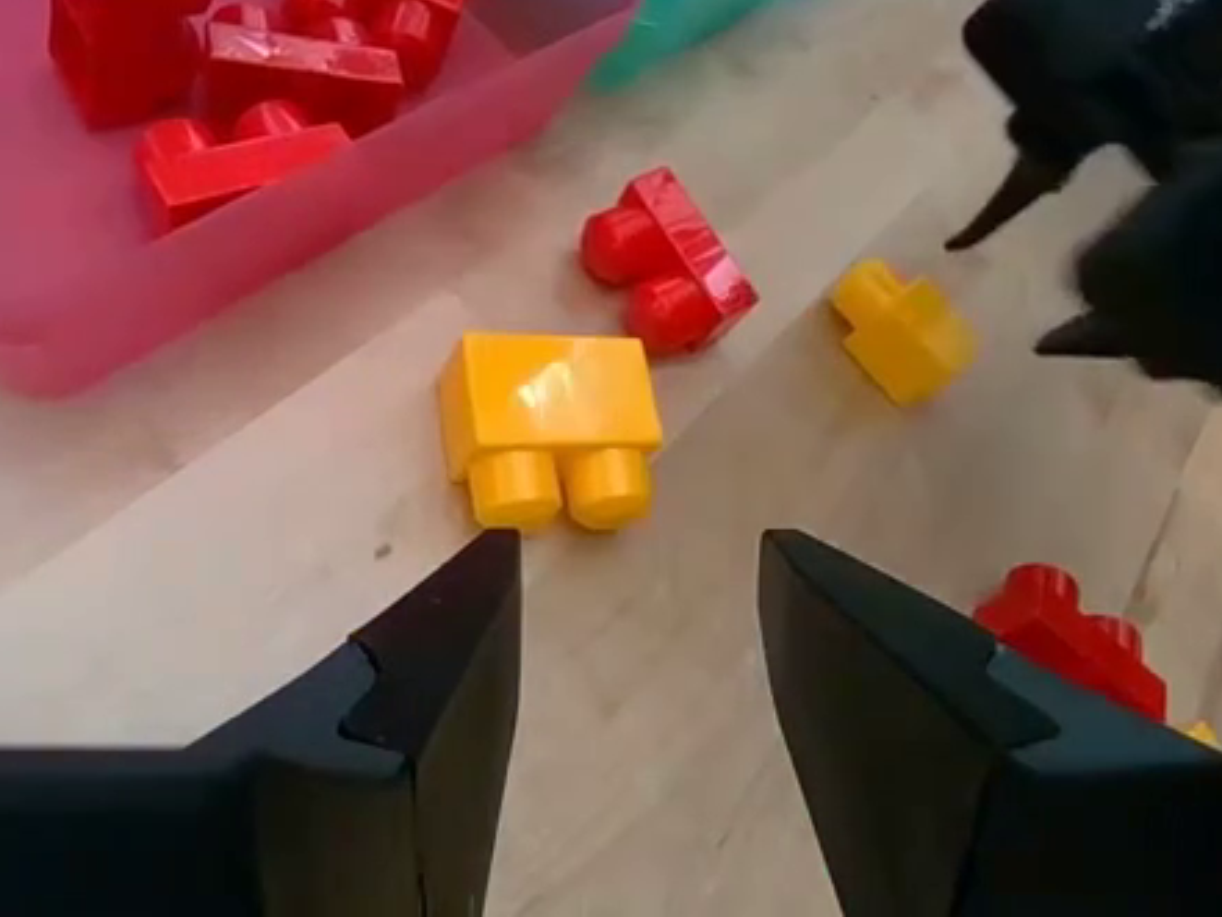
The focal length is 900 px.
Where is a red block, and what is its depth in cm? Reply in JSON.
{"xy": [652, 250], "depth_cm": 33.3}
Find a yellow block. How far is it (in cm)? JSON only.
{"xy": [547, 400], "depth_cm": 28.3}
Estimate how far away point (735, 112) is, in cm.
42.6
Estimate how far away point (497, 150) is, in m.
0.346
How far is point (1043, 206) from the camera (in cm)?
49.3
